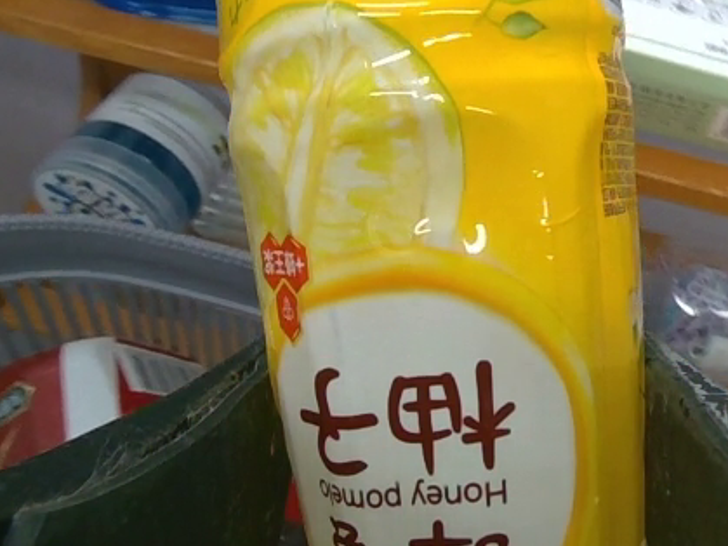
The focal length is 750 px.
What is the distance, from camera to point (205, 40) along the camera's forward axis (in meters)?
0.267

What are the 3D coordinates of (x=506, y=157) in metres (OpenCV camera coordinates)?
(0.018, -0.015, 0.093)

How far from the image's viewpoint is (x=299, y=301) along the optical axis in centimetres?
10.1

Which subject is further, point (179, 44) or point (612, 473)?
point (179, 44)

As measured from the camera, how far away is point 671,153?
0.239 meters

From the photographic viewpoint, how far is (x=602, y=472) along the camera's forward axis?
105mm

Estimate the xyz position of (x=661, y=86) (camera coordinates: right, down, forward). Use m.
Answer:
(0.096, -0.061, 0.228)

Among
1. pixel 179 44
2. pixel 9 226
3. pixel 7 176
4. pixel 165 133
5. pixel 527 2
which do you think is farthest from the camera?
pixel 7 176

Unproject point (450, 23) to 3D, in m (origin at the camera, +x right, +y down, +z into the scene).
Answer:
(0.011, -0.031, 0.092)

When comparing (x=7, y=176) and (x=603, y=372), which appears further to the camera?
(x=7, y=176)

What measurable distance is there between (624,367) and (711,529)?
1.06 inches

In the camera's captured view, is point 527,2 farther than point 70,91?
No

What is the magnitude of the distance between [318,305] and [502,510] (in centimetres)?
3.8

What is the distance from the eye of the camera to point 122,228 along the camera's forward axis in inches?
8.43

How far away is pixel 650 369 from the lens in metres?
0.116

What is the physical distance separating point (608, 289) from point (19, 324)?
18.0 centimetres

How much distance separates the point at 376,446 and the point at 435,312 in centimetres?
2.0

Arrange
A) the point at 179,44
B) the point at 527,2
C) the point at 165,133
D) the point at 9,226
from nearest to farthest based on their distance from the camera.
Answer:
the point at 527,2, the point at 9,226, the point at 179,44, the point at 165,133

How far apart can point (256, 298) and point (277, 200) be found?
0.386ft

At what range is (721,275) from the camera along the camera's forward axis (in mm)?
320

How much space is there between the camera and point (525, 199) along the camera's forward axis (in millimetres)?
94

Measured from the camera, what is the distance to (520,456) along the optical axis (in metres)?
0.101

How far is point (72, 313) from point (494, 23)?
171 mm
